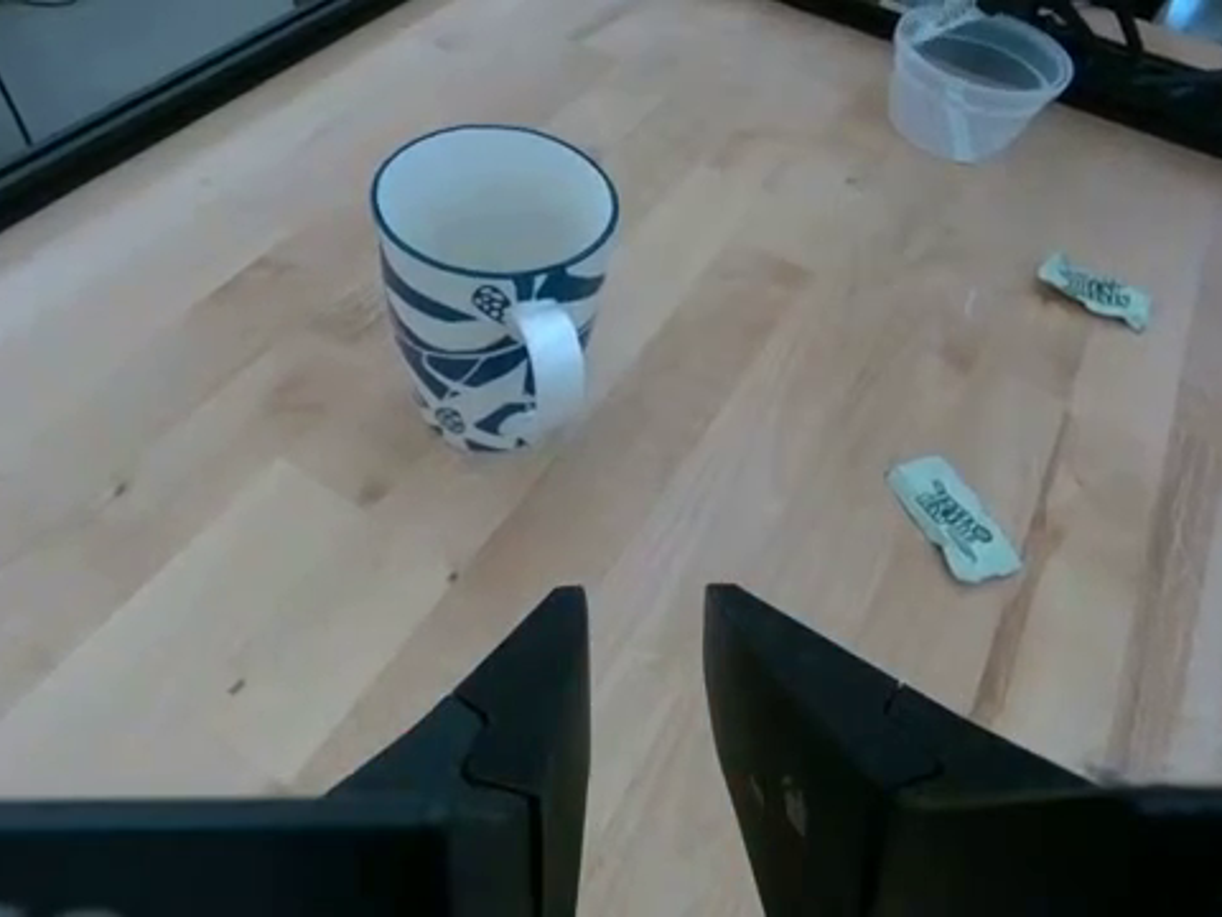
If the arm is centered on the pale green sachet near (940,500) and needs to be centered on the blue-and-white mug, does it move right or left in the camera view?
Left.
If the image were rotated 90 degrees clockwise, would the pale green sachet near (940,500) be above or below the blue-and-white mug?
Below.
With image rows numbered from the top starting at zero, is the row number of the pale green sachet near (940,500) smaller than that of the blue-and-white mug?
No.
